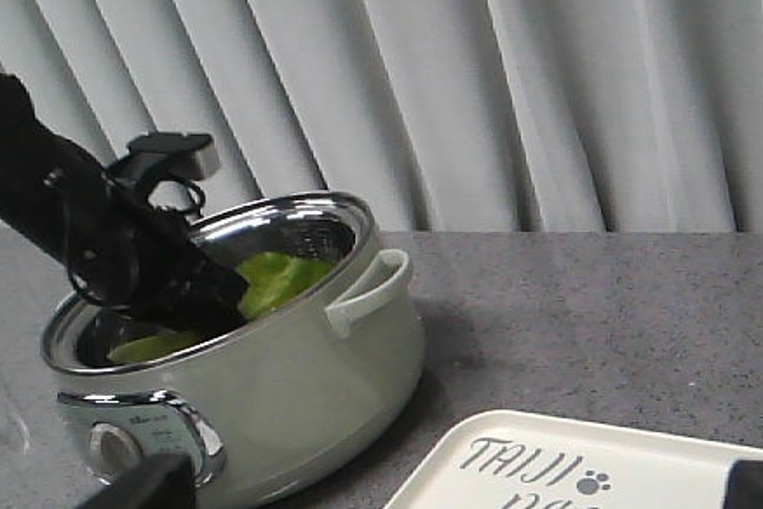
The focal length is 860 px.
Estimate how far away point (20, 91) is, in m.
0.451
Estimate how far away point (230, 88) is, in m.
0.947
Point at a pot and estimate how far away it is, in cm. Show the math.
Location: (274, 401)
Endpoints: (79, 440), (410, 275)
Size in pixels = sqrt((410 - 79)**2 + (440 - 275)**2) = 370 px
Real size ~ 23.1 cm
Depth = focal length * real size / size in pixels = 860 * 23.1 / 370 = 53.7 cm
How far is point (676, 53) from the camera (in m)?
0.650
